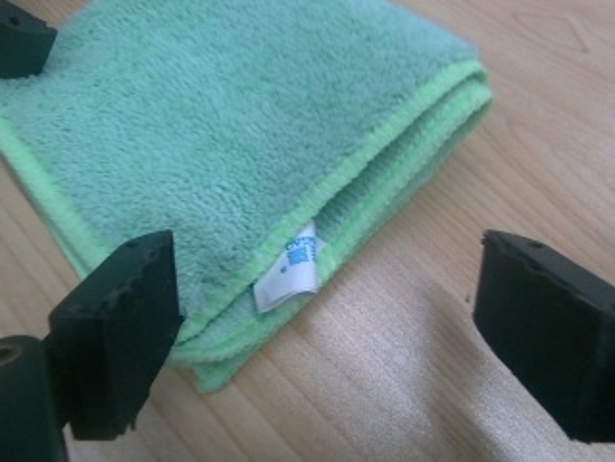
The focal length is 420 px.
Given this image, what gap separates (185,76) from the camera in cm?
10.7

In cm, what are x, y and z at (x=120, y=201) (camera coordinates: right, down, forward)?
(-4.4, -0.7, 9.6)

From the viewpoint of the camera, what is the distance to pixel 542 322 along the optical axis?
0.07 meters

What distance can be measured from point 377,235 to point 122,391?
3.34 inches

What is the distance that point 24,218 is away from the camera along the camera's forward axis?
0.13m

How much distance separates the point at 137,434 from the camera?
104mm

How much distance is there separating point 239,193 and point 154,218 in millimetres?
20

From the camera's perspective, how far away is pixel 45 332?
0.376 feet

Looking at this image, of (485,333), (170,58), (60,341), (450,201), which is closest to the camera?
(60,341)

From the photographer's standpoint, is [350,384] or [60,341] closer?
[60,341]

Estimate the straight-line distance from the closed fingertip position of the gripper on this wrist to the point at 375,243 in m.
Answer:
0.02

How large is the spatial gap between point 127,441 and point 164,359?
4.1cm

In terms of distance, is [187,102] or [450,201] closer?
[187,102]

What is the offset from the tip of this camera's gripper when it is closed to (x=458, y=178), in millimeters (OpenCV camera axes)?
(45, -26, 25)

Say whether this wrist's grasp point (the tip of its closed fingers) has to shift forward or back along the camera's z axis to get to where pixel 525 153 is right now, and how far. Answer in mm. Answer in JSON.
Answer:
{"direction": "forward", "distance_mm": 29}

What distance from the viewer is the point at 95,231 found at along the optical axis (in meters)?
0.09

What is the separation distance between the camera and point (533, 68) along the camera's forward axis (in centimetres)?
15.9

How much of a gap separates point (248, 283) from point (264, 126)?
38mm

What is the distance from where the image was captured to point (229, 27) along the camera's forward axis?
10.8 cm

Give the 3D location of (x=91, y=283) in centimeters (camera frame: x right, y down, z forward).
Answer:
(-3.5, 0.9, 6.6)

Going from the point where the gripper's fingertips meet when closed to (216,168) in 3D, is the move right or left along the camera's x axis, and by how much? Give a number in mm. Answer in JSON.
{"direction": "left", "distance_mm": 26}

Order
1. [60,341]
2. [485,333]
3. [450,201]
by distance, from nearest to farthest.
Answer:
[60,341] < [485,333] < [450,201]

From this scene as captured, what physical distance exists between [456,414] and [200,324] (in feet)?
0.22

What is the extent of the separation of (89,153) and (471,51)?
3.87 inches

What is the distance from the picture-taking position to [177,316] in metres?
0.09

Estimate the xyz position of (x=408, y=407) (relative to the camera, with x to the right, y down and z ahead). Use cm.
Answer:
(2.6, 4.5, 10.7)

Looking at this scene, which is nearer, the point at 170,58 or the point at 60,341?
the point at 60,341
